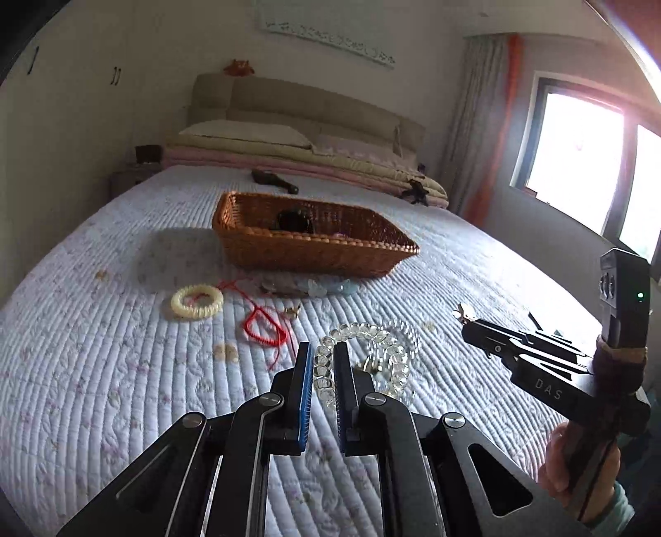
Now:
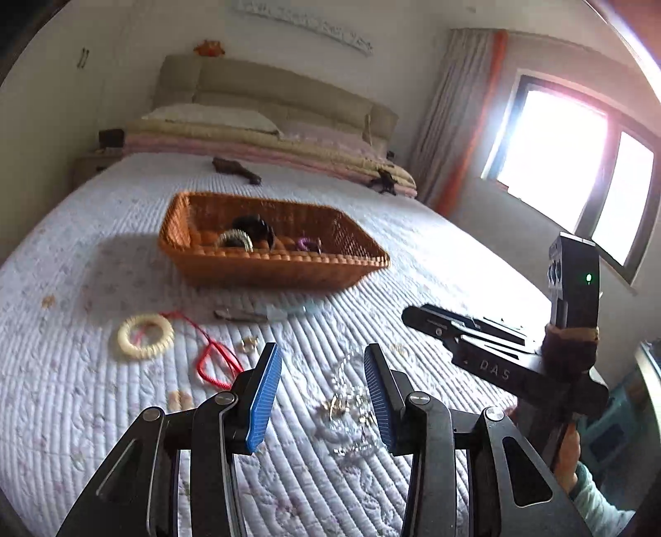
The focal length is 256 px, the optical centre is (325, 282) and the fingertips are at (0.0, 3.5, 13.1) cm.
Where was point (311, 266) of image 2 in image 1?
[348, 250]
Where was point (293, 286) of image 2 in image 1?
[331, 272]
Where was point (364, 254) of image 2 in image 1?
[395, 243]
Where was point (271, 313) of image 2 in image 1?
[312, 289]
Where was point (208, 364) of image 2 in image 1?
[253, 325]
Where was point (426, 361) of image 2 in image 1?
[455, 338]
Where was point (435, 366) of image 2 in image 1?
[462, 344]
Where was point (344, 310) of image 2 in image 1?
[378, 293]
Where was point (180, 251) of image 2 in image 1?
[232, 231]
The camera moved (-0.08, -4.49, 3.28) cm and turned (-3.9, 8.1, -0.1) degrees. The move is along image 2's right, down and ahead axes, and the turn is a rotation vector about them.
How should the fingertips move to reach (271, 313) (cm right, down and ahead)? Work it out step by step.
Same point in image 1: (312, 289)
Lens distortion: small
Corrected for the turn = (312, 289) rotated by (3.9, -8.1, 0.1) degrees = (275, 271)
Shift in y = 271 - 313 = -42 px
Pixels from centre = 271 - 282 = -11 px
Depth = (focal length * move down - pixels from centre * move ahead) / shift = (256 * (-4.49) - (-11) * 3.28) / (-42) = (-1149.44 - (-36.08)) / (-42) = -1113.36 / (-42) = 26.5 cm
Right of the camera = (x - centre x) * depth / focal length = (271 - 325) * 26.5 / 256 = -5.6 cm
Down from the camera = (y - centre y) * depth / focal length = (313 - 282) * 26.5 / 256 = 3.2 cm
From the fingertips = (right, down, depth) - fingertips = (-5.6, 3.2, 26.5) - (0.0, 3.5, 13.1) = (-5.6, -0.3, 13.4) cm
If I closed now, would that point be between the fingertips? no
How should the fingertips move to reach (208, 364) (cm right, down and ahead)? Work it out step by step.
Same point in image 1: (253, 325)
Lens distortion: too large to triangulate
Estimated depth ≈ 19.5 cm
Right of the camera ≈ -10.0 cm
Down from the camera ≈ 7.0 cm
From the fingertips = (right, down, depth) - fingertips = (-10.0, 7.0, 19.5) - (0.0, 3.5, 13.1) = (-10.0, 3.5, 6.4) cm
If I closed now, would that point be between the fingertips? no
